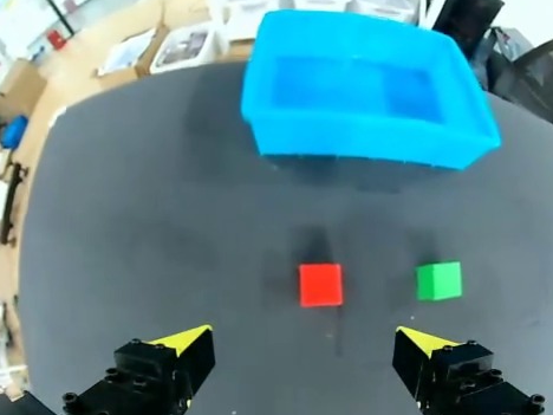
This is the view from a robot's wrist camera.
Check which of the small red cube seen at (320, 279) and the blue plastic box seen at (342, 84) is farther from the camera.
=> the blue plastic box
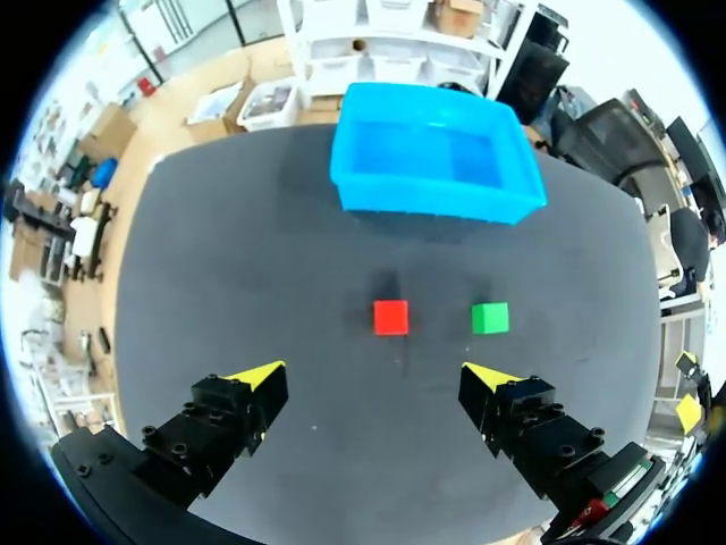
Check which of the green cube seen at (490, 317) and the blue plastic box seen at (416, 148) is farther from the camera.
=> the blue plastic box
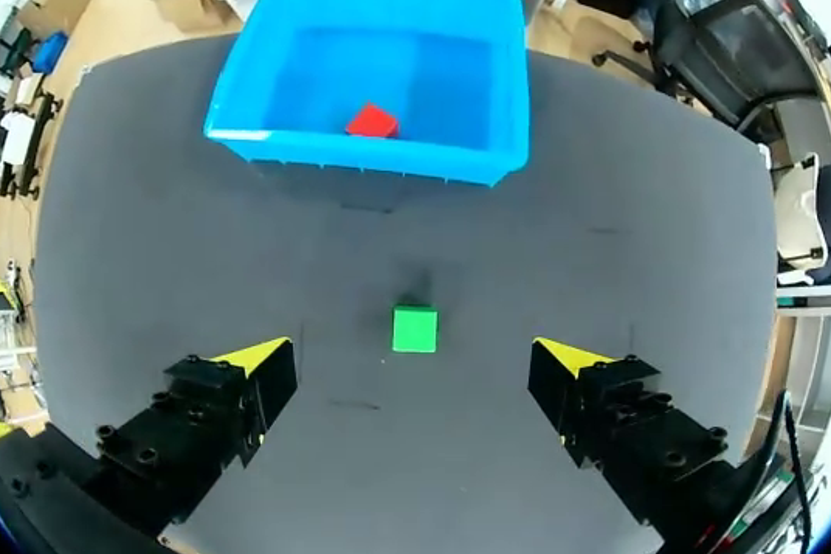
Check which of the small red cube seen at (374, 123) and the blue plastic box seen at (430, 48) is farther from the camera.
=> the blue plastic box
